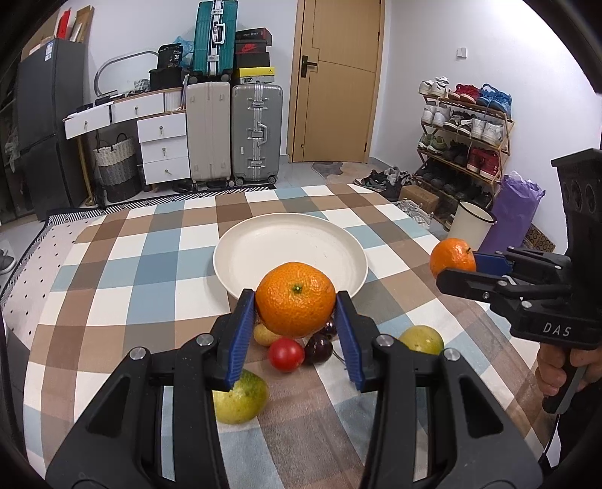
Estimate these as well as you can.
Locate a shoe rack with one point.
<462, 128>

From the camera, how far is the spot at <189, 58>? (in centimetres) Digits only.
110.4

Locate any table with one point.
<150, 263>

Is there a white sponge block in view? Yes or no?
no

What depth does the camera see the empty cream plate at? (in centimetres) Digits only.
33.2

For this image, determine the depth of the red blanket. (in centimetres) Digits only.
not visible

